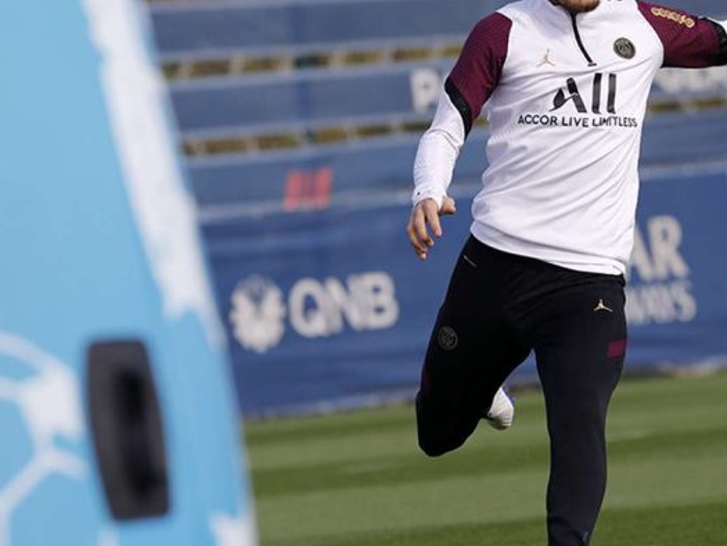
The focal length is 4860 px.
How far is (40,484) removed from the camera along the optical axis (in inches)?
207

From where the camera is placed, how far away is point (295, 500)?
25.2 meters

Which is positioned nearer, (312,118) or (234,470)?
(234,470)

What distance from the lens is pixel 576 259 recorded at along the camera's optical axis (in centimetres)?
1335

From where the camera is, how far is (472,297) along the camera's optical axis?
1355 cm

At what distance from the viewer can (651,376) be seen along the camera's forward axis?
4038 cm

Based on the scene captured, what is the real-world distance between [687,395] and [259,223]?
14.2ft

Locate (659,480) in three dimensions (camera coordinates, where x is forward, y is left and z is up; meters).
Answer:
(23.72, -1.45, -1.01)

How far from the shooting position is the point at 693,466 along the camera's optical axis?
81.6 ft

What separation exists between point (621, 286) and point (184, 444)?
326 inches

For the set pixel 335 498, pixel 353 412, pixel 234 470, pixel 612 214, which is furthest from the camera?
pixel 353 412

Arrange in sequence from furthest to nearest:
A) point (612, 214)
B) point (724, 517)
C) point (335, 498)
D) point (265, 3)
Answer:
point (265, 3), point (335, 498), point (724, 517), point (612, 214)

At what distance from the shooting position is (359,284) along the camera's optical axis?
38.6 metres

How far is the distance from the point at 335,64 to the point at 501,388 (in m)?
32.1

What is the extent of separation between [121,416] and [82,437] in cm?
5

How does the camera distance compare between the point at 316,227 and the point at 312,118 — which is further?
the point at 312,118

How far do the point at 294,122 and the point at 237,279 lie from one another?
819 cm

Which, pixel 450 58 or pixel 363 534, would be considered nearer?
pixel 363 534

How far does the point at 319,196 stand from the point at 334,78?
71.3 inches

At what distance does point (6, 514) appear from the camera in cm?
524

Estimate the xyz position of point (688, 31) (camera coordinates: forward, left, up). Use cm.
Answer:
(1400, -94, 70)

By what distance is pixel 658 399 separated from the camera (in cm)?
3511

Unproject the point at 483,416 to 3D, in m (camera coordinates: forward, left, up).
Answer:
(14.47, -0.36, -0.43)
